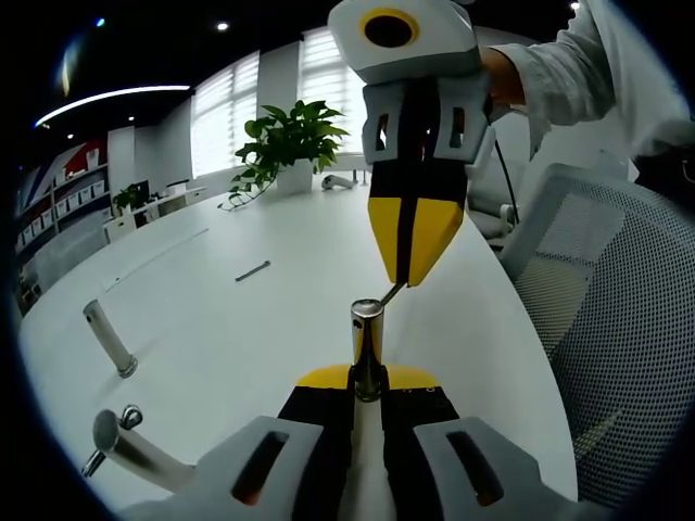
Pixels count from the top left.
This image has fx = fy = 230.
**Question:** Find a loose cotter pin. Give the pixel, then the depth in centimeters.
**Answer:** (253, 271), 25 centimeters

